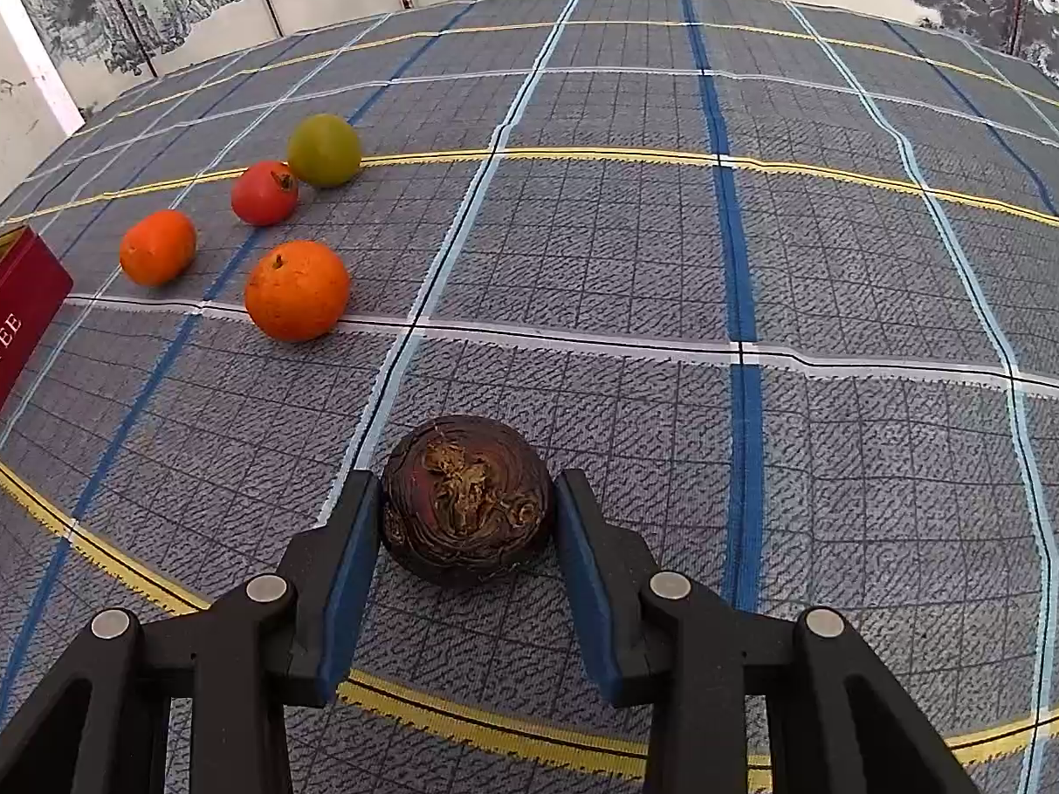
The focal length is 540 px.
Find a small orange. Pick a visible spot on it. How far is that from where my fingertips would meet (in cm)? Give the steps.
Where the fingertips would meet: pixel (470, 495), depth ≈ 12.9 cm
Small orange: pixel (296, 288), depth ≈ 16.9 cm
Ahead = object depth - fingertip depth = 16.9 - 12.9 = 4.0 cm
Right of the fingertips ≈ -5.7 cm
Down from the fingertips ≈ -5.6 cm
Total distance = sqrt(ahead^2 + right^2 + down^2) = sqrt(4.0^2 + (-5.7)^2 + (-5.6)^2) = 8.9 cm
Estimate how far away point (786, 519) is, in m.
0.11
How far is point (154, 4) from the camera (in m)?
1.05
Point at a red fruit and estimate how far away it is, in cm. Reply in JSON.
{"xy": [267, 189], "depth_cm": 22.9}
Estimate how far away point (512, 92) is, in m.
0.29
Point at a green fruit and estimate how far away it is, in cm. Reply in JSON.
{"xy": [326, 154], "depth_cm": 23.7}
